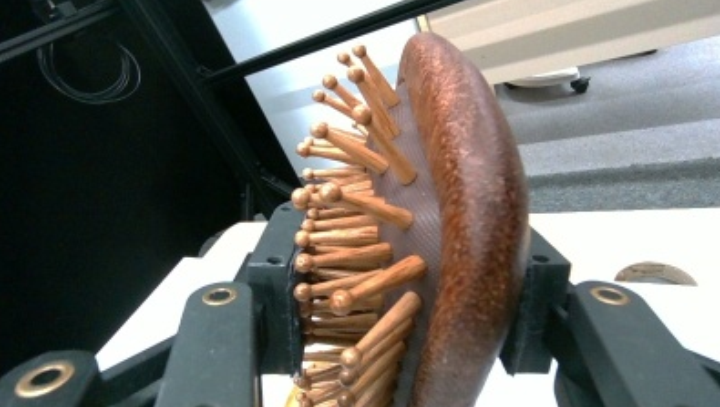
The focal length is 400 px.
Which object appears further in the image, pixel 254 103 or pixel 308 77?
pixel 308 77

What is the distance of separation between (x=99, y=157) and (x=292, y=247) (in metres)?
1.399

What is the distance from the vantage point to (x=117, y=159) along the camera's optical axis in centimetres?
126.5

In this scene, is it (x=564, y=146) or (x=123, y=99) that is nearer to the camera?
(x=123, y=99)

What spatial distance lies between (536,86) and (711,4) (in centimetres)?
83.4

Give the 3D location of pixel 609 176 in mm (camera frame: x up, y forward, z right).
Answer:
(84, 1218, 766)

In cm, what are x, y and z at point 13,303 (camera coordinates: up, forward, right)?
(-27.4, 105.4, -94.5)

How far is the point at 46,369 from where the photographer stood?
0.191 feet

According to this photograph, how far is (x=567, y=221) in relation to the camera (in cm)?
39.9

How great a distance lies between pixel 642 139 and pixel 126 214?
66.95 inches

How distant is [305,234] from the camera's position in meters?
0.090

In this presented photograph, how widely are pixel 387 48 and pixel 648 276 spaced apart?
45.33 inches

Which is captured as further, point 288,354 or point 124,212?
point 124,212

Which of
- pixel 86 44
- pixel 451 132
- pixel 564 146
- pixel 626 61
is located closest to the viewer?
pixel 451 132

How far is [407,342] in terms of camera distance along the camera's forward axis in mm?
81

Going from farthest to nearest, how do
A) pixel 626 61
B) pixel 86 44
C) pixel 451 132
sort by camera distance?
pixel 626 61 > pixel 86 44 > pixel 451 132

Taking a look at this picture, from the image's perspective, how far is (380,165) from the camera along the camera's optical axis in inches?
3.68

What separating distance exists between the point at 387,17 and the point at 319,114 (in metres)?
0.700

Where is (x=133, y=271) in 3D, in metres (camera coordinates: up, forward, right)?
(-0.229, 1.322, -0.767)

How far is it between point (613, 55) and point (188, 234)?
4.931 feet

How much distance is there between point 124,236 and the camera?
1.290m

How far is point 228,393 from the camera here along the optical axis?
5.3 centimetres

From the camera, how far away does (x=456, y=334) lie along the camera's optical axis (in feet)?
0.211
